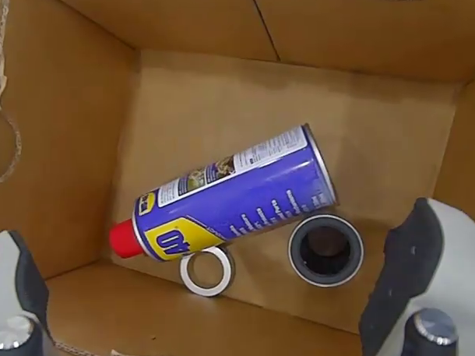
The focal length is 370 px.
If a cursor that belongs on the small white tape roll near (220, 254) sat on the cylinder near (324, 245) instead, which way would it be off, right or left? -> Right
If a strip of tape covers one side edge of the picture far enough to hide the small white tape roll near (220, 254) but not the cylinder near (324, 245), which edge is it on: right or left? -> Left
